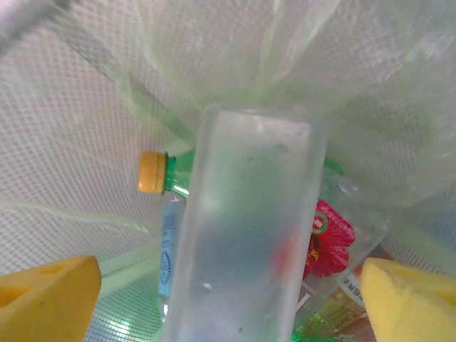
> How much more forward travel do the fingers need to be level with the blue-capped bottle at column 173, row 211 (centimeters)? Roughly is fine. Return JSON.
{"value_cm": 13}
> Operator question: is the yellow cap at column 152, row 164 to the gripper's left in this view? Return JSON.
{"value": true}
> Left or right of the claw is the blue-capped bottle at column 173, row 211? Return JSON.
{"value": "left"}
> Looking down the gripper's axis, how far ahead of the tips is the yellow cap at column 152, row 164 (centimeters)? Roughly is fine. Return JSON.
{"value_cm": 11}
